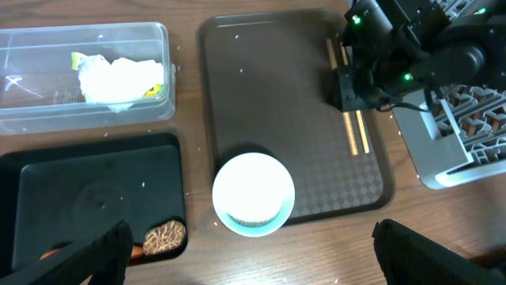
> In the camera image, which side of the gripper is the black tray located at 266,62 on: left or right?
right
> If you start at the white bowl located at 254,189 and move toward the black tray located at 266,62 in the picture, do you go down or up?
up
